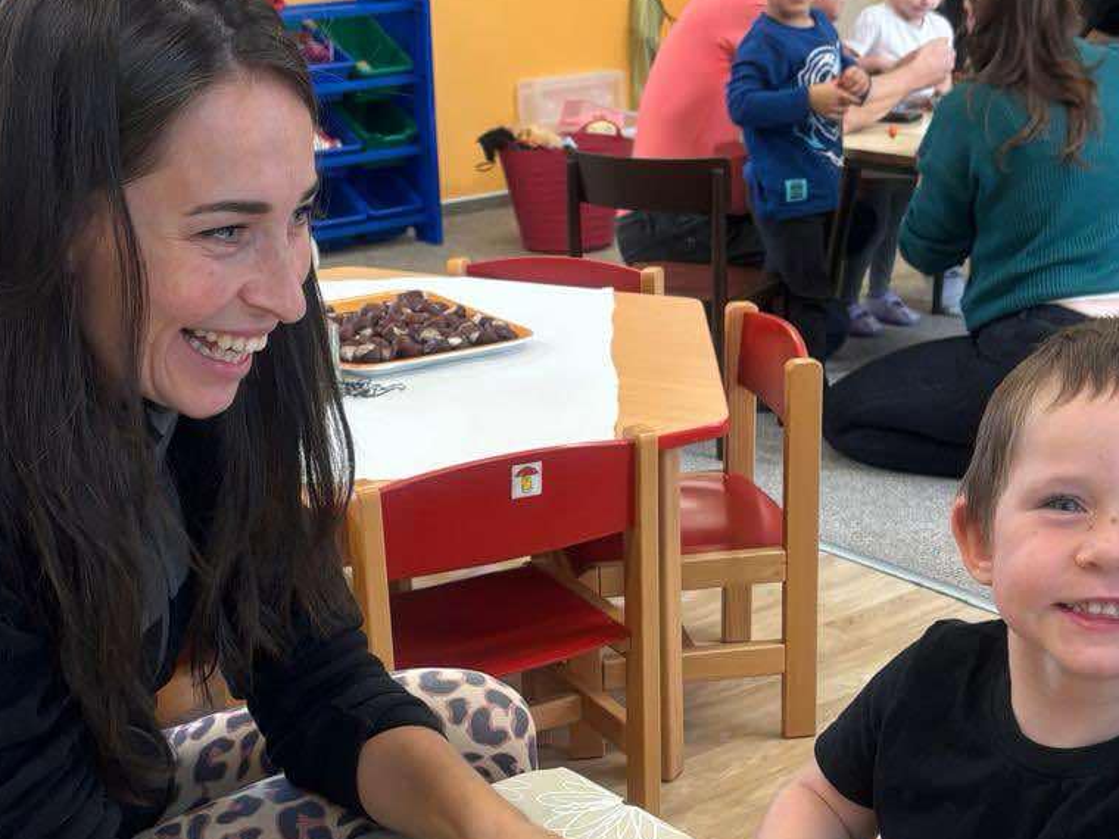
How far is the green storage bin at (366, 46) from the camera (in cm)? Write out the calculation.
Opposite edges: (319, 25), (411, 72)
Real span ≈ 38.3 cm
Apparent span = sqrt((411 - 319)^2 + (72 - 25)^2) = 103 px
Focal length ≈ 1720 px
Depth = focal length * real span / apparent span = 1720 * 38.3 / 103 = 639.6 cm
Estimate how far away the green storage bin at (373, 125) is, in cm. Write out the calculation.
Opposite edges: (329, 127), (417, 127)
Real span ≈ 33.2 cm
Apparent span = 417 - 329 = 88 px
Depth = focal length * real span / apparent span = 1720 * 33.2 / 88 = 648.9 cm
